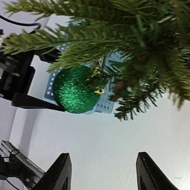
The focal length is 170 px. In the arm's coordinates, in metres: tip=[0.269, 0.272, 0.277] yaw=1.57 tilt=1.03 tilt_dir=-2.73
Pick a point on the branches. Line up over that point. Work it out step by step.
Branches: at (157, 51)
Where the gripper would land: (179, 146)
Error right in the image ~ 0.041 m (as if seen from straight overhead; perspective puts the point's pixel left of the landing spot)
Error up in the image ~ 0.064 m
Image right, in the arm's axes = (cos(yaw), sin(yaw)) = (cos(1.57), sin(1.57)) = (0.001, 1.000)
Image up, in the arm's axes = (-sin(yaw), cos(yaw)) = (-1.000, 0.001)
Move = error right * image right + error up * image up = 0.041 * (0.001, 1.000) + 0.064 * (-1.000, 0.001) = (-0.064, 0.041) m
Target = tip + move = (0.269, 0.272) + (-0.064, 0.041) = (0.205, 0.313) m
Distance to move = sqrt((-0.064)**2 + 0.041**2) = 0.076 m
Lined up before moving (within 0.02 m)? 0.076 >= 0.02, so no
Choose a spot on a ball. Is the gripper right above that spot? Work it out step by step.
Ball: at (74, 89)
Where the gripper would land: (179, 146)
Error right in the image ~ -0.094 m
Error up in the image ~ 0.089 m
Image right, in the arm's axes = (cos(yaw), sin(yaw)) = (cos(1.57), sin(1.57)) = (0.001, 1.000)
Image up, in the arm's axes = (-sin(yaw), cos(yaw)) = (-1.000, 0.001)
Move = error right * image right + error up * image up = -0.094 * (0.001, 1.000) + 0.089 * (-1.000, 0.001) = (-0.089, -0.094) m
Target = tip + move = (0.269, 0.272) + (-0.089, -0.094) = (0.180, 0.178) m
Distance to move = sqrt((-0.089)**2 + (-0.094)**2) = 0.129 m
Lined up (within 0.02 m)? 0.129 >= 0.02, so no
